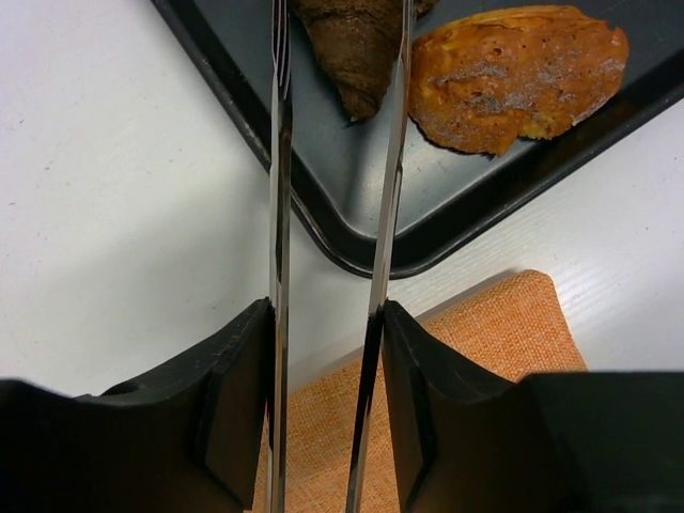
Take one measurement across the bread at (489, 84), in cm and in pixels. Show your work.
Physical span ≈ 10.1 cm
Edges: (409, 111), (626, 38)
Apparent span = √((626 − 409)² + (111 − 38)²) = 229 px
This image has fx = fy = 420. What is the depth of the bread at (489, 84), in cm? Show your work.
Depth = focal length × physical span ÷ apparent span = 420 × 10.1 ÷ 229 = 18.5 cm
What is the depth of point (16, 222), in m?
0.191
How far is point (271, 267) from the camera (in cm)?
20.1
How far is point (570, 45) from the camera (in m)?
0.174
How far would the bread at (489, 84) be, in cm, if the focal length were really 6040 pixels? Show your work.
Depth = focal length × physical span ÷ apparent span = 6040 × 10.1 ÷ 229 = 266.4 cm
